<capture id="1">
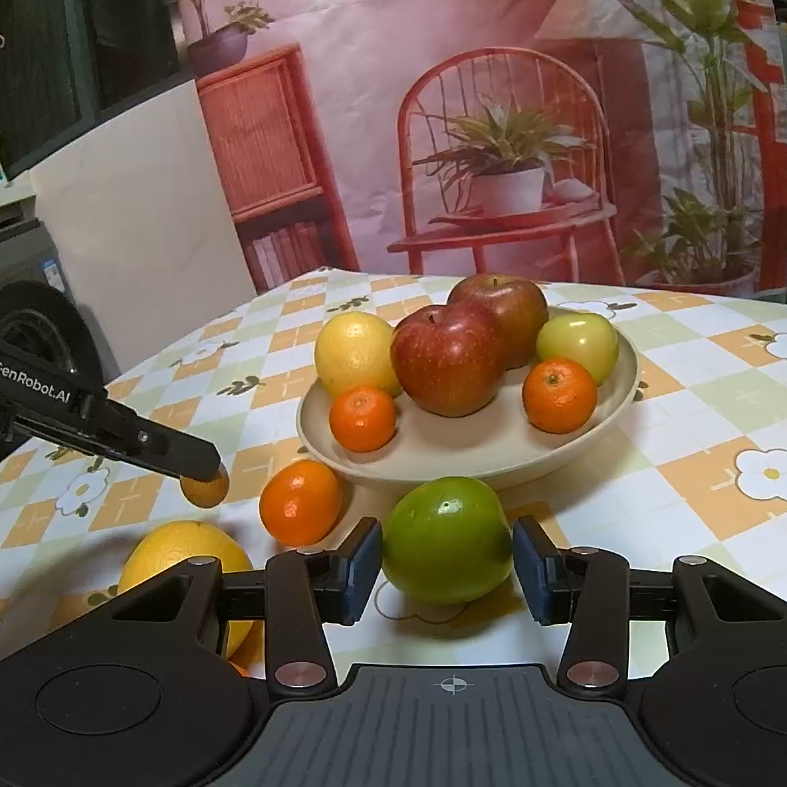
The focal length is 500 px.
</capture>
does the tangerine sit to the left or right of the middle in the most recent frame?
Right
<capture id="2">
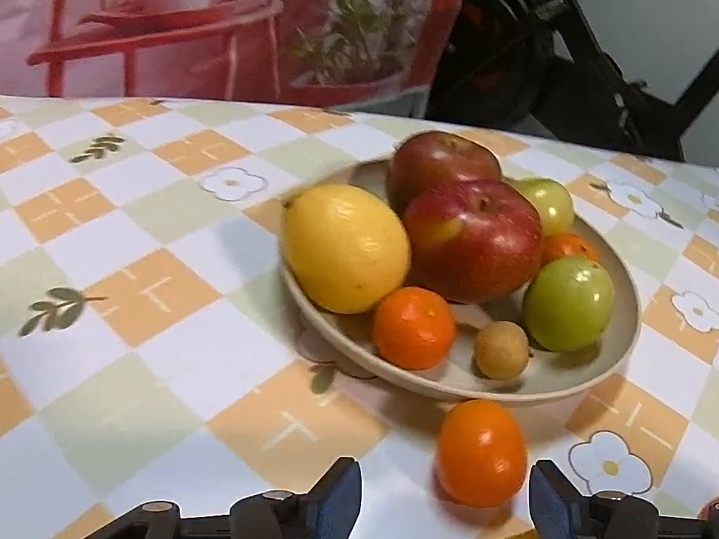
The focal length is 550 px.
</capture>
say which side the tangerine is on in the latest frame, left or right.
Right
